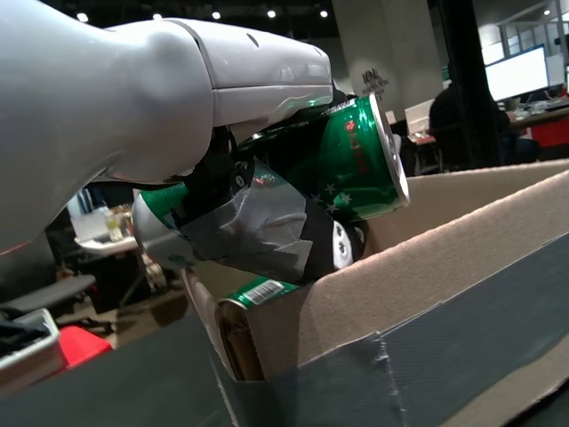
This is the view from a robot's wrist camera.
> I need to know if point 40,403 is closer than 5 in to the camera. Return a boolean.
False
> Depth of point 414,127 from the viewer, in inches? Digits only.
155.1
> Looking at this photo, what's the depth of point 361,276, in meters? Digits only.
0.116
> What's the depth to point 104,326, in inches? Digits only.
97.4
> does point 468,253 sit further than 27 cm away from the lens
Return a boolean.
False
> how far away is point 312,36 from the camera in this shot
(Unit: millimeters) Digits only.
5108
